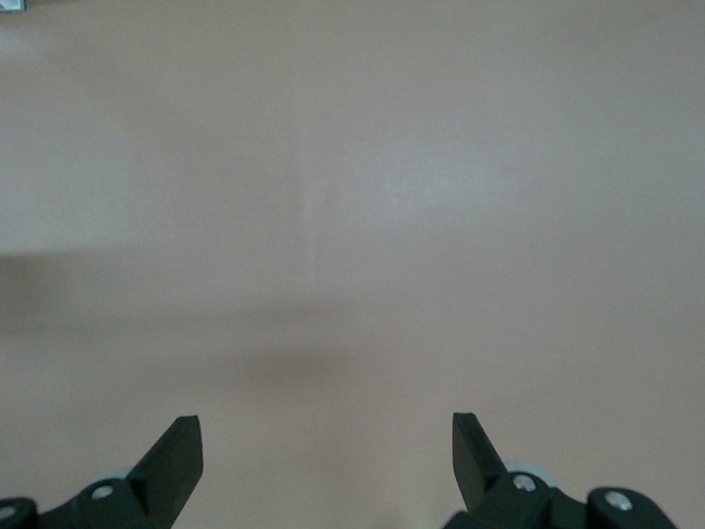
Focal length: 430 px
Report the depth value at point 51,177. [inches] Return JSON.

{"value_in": 26.8}

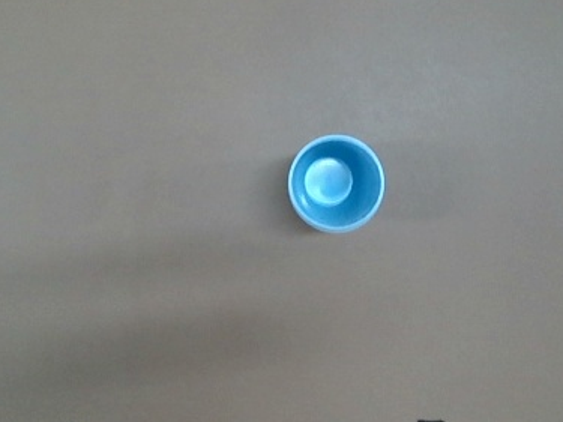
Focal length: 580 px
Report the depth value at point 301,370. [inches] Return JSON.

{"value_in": 23.5}

